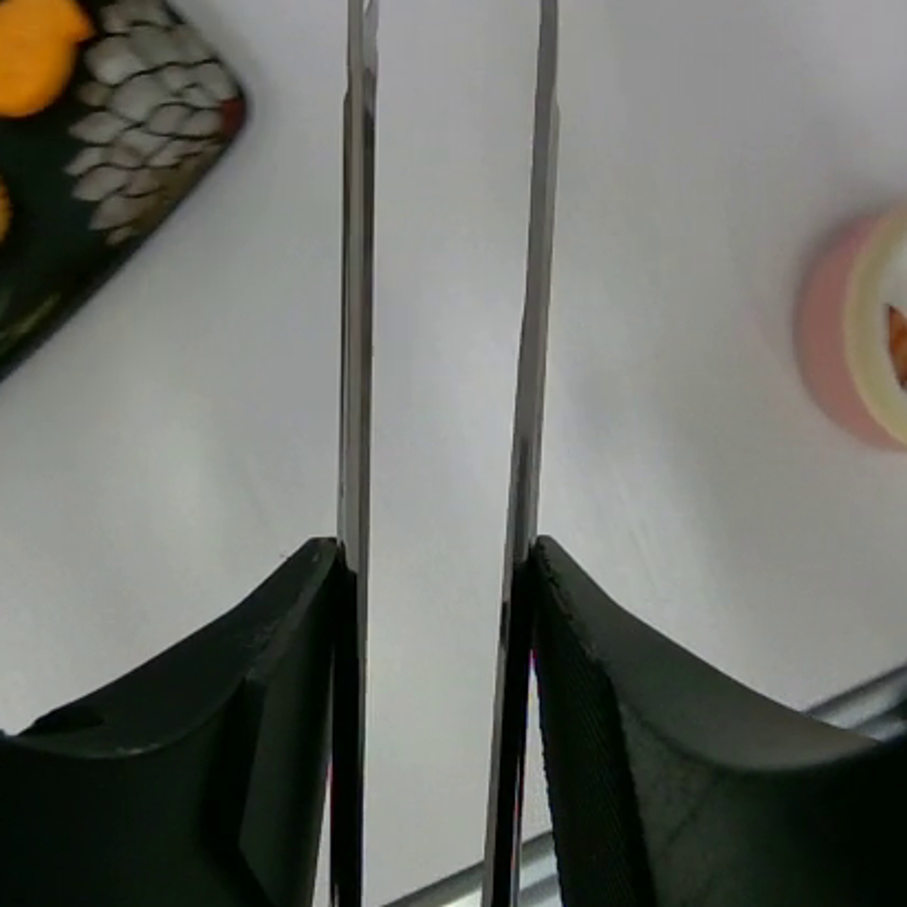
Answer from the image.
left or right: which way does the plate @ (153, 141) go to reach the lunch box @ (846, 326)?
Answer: right
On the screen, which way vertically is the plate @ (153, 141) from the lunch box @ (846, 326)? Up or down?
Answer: up
